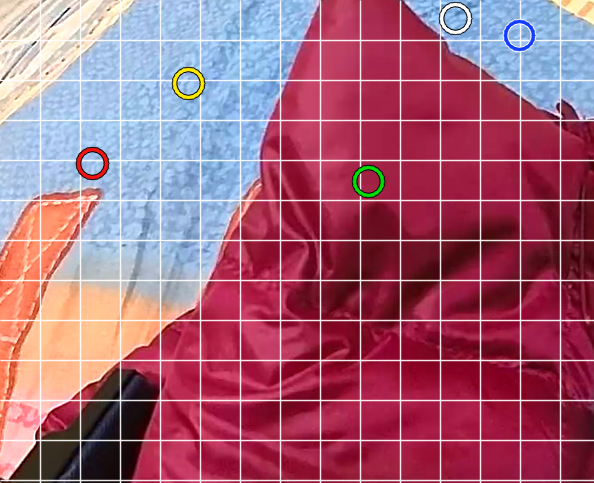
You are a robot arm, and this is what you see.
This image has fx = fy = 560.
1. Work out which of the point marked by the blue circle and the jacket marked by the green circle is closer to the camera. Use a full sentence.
Comparing how far the point marked by the blue circle and the jacket marked by the green circle are from the camera, the nearer is the jacket marked by the green circle.
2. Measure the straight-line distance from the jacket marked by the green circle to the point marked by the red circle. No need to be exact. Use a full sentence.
The jacket marked by the green circle and the point marked by the red circle are 189 mm apart.
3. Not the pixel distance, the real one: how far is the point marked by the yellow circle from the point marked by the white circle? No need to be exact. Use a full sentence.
The actual distance between the point marked by the yellow circle and the point marked by the white circle is close to 123 mm.
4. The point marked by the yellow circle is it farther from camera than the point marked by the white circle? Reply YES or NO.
YES.
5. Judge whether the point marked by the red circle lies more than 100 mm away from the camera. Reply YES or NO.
YES.
